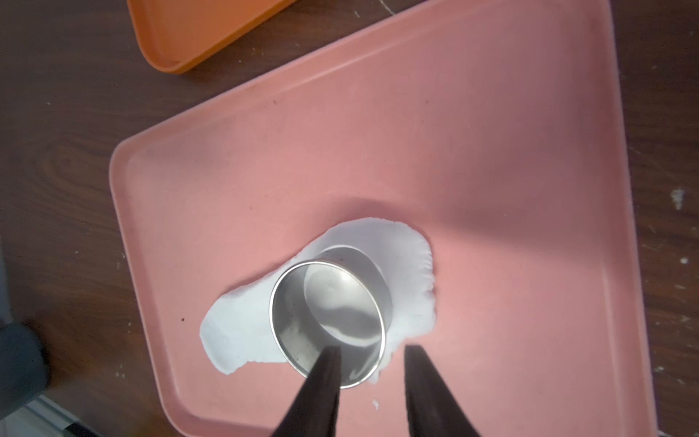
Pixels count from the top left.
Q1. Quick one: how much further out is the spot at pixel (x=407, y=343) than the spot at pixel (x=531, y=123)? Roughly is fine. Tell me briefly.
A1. Roughly 34 mm.

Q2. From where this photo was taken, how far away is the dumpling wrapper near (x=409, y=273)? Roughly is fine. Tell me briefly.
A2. 167 mm from the camera.

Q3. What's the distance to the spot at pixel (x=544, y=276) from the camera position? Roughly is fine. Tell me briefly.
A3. Roughly 145 mm.

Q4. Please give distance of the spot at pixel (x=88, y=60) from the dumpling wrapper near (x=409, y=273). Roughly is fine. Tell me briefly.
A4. Somewhere around 369 mm.

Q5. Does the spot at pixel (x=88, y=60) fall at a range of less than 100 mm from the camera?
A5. No

